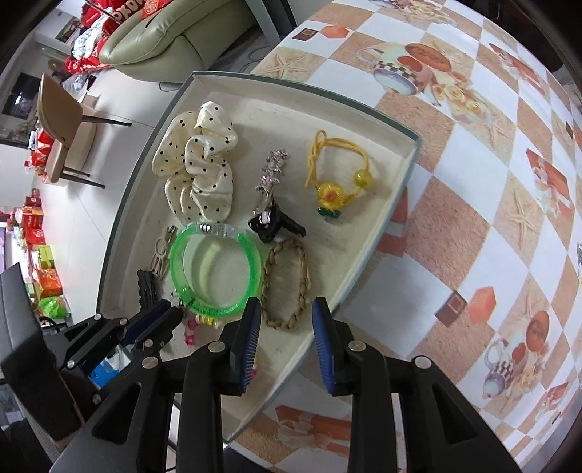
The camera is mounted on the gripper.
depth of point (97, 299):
0.187m
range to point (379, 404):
0.049m
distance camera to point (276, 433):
0.169m
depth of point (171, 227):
0.185m
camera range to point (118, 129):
1.073m
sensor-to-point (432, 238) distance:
0.138m
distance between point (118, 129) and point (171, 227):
1.604m
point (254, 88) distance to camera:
0.156m
